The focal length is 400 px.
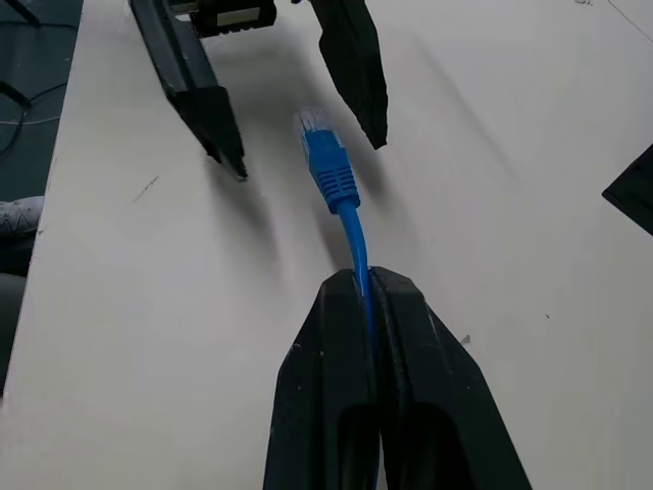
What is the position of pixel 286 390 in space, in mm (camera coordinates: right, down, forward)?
(-6, 23, 63)

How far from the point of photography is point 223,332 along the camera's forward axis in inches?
6.21

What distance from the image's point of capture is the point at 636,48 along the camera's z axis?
29.2 cm

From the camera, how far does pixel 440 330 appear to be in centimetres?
7.0

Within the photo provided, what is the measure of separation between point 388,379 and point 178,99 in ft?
0.373

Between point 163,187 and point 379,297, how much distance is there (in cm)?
14.7

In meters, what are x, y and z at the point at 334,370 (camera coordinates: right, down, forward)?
(0.002, 0.020, 0.063)

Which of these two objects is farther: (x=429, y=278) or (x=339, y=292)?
(x=429, y=278)

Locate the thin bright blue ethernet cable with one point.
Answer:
(353, 245)

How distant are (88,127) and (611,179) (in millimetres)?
282

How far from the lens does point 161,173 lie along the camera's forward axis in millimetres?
197

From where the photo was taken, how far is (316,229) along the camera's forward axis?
0.185 meters

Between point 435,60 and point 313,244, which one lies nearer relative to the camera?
point 313,244

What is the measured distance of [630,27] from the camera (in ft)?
1.010

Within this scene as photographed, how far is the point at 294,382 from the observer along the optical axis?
0.209 ft

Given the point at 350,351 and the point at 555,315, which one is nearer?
the point at 350,351

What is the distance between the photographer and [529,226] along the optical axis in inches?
7.70

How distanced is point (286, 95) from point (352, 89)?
68 millimetres
